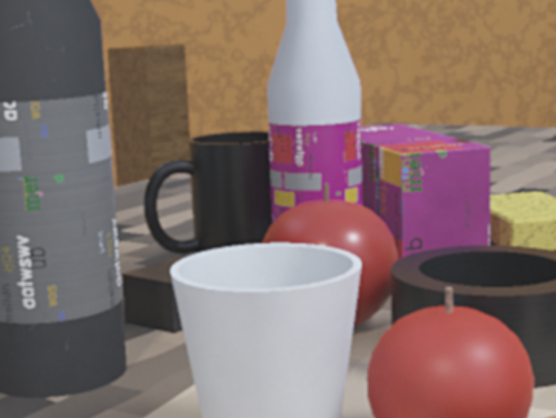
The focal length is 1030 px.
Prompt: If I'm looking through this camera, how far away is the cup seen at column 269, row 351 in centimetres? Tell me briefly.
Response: The depth is 40.1 centimeters.

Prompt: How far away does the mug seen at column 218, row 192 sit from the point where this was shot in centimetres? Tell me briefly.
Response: The mug seen at column 218, row 192 sits about 71.5 centimeters away.

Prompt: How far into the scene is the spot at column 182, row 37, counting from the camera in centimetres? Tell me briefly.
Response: Maybe 266.3 centimeters.

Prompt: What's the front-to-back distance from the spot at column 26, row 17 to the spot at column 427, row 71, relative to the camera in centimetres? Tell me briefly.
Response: I'd say 241.3 centimeters.

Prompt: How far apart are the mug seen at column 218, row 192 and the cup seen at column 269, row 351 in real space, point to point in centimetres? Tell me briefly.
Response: Just about 32.3 centimeters.

